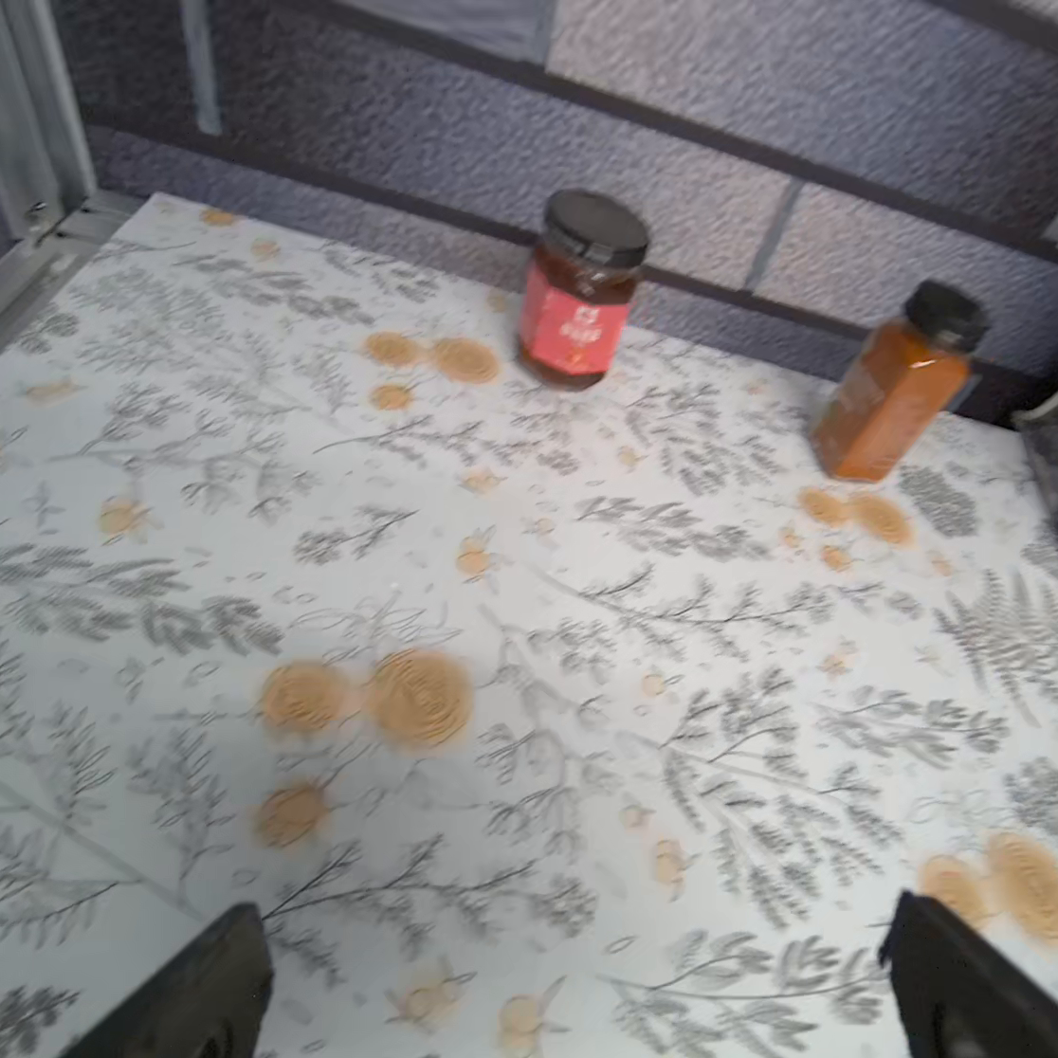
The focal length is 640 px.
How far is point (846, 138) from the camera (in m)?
0.392
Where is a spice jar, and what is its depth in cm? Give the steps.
Position in the image: (593, 246)
Opposite edges: (527, 276), (628, 305)
Span in the image = √((628 - 527)² + (305 - 276)²) = 105 px
True span ≈ 5.5 cm
Distance = focal length · true span / span in the image = 640 · 5.5 / 105 = 33.5 cm
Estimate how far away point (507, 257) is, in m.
0.440
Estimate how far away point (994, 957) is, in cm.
7.8
